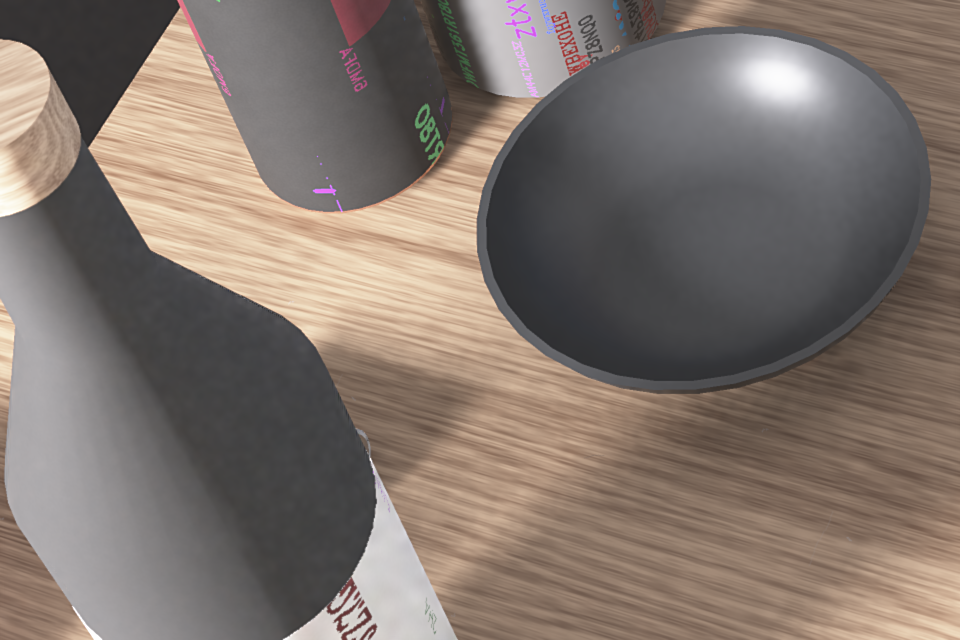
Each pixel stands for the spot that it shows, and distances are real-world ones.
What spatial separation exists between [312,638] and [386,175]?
10.85 inches

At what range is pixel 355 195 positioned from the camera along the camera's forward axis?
0.892 metres

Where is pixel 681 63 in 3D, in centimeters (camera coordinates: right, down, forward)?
(6.2, -7.9, 87.6)

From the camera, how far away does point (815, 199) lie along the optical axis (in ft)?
2.816

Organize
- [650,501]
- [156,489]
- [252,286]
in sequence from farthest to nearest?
[252,286] → [650,501] → [156,489]

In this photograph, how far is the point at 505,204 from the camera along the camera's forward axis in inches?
33.78

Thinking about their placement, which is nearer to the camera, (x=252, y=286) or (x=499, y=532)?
(x=499, y=532)

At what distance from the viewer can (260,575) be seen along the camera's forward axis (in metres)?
0.615

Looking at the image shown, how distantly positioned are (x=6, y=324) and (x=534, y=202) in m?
0.177

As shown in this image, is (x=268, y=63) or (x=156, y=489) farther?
(x=268, y=63)

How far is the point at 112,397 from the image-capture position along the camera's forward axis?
58.4 centimetres

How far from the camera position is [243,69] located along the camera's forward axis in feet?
2.786

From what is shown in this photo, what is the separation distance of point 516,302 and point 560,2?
0.100 metres

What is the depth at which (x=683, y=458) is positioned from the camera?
0.819 meters

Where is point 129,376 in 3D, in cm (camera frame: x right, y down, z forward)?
(-7.1, 1.2, 58.3)

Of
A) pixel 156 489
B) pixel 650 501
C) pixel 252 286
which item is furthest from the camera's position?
pixel 252 286

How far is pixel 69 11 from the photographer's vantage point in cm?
120.8

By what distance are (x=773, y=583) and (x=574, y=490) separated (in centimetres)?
6.8

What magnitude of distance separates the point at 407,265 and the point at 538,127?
2.38 inches

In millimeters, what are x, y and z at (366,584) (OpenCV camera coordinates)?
(-26, 60, 647)

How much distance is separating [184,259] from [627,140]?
5.79 inches

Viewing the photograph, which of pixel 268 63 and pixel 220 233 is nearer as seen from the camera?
pixel 268 63

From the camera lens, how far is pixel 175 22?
0.973 meters
